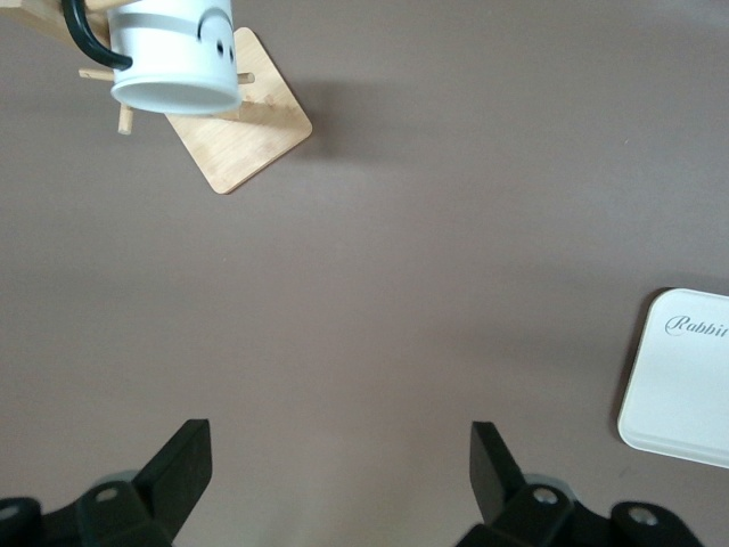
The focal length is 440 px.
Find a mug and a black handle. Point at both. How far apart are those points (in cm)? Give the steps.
Mug: at (171, 56), depth ≈ 29.9 cm
Black handle: at (120, 62), depth ≈ 29.2 cm
Offset in the image plane ≈ 3.2 cm
Depth offset = 29.9 - 29.2 = 0.7 cm
Distance = sqrt(offset in the image plane^2 + depth offset^2) = sqrt(3.2^2 + 0.7^2) = 3.3 cm
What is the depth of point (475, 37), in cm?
54.5
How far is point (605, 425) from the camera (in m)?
0.594
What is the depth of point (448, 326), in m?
0.600
